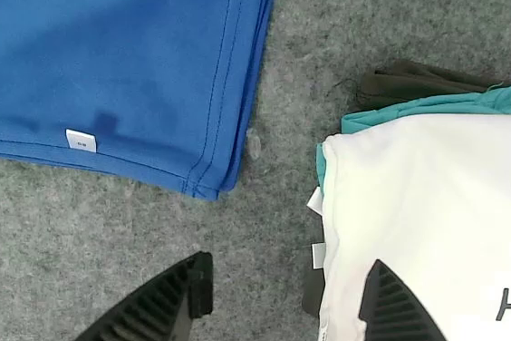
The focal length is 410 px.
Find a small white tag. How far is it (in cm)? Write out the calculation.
Position in the image: (83, 141)
Opposite edges: (67, 138), (95, 143)
Span in pixels = sqrt((95 - 67)^2 + (143 - 138)^2) = 28 px
True span: about 1.5 cm
Distance = focal length * true span / span in pixels = 410 * 1.5 / 28 = 22.0 cm
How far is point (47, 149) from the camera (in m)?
0.23
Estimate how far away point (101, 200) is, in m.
0.24
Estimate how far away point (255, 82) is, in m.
0.23
